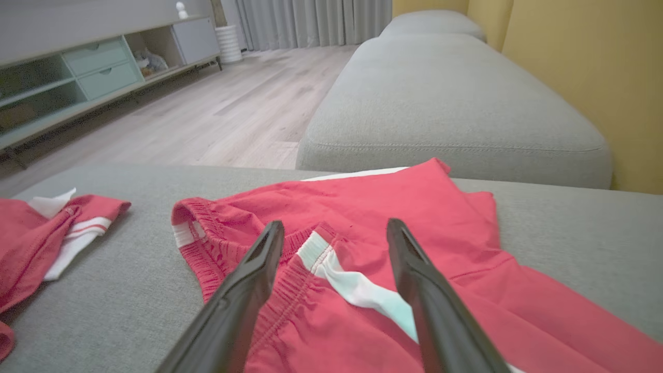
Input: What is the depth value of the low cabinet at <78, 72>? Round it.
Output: approx. 58 inches
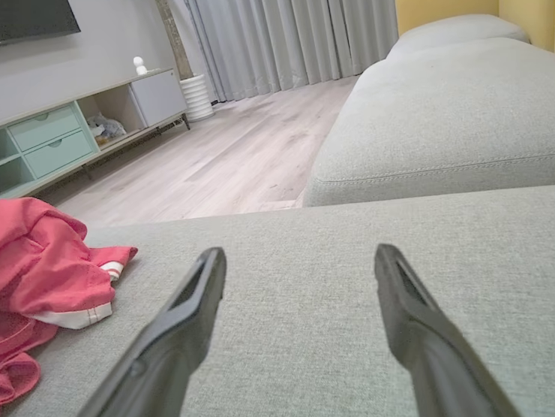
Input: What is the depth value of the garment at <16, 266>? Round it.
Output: approx. 12 inches
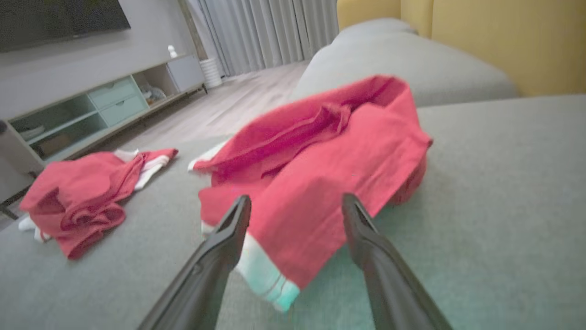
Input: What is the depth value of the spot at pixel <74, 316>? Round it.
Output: approx. 7 inches
